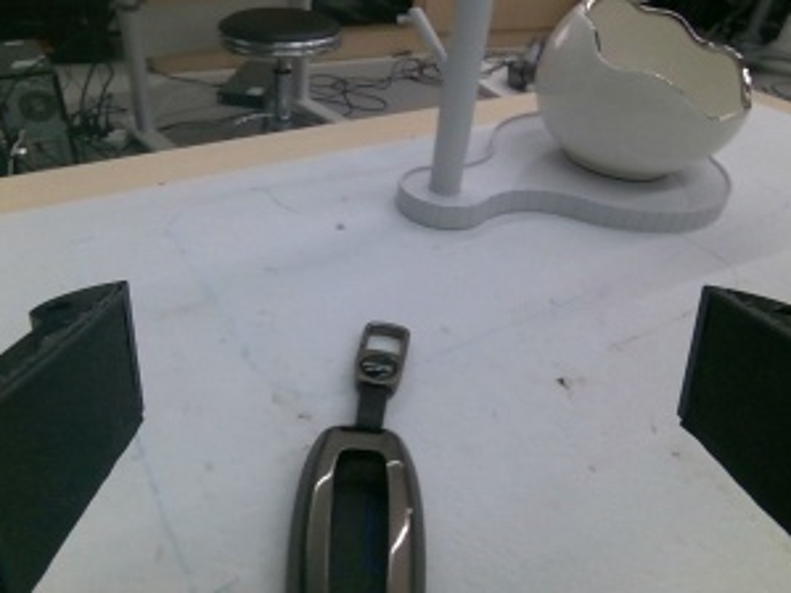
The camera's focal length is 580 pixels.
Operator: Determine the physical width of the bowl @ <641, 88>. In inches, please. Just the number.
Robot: 4.9
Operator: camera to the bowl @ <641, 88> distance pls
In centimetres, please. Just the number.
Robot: 33.3
